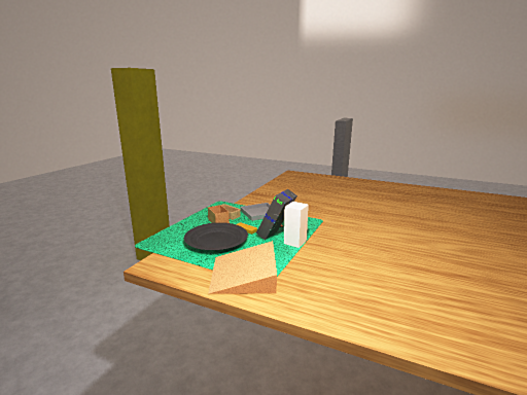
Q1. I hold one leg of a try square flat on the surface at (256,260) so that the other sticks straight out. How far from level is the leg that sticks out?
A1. 73°.

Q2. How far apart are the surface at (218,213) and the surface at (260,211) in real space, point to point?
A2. 17.9 centimeters.

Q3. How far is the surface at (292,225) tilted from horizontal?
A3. 90°.

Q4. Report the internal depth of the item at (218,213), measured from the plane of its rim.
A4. 4.1 centimeters.

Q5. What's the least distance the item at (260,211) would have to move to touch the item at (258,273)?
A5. 23.2 centimeters.

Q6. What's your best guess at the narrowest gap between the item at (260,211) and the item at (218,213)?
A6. 7.3 centimeters.

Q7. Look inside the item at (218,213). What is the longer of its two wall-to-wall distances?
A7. 6.3 centimeters.

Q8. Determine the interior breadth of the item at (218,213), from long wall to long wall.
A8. 4.1 centimeters.

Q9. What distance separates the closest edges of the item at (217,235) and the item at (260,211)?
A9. 8.3 centimeters.

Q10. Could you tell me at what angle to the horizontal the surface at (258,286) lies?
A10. 89°.

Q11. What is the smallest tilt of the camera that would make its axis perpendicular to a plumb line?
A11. 19°.

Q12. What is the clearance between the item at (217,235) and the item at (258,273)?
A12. 1.5 centimeters.

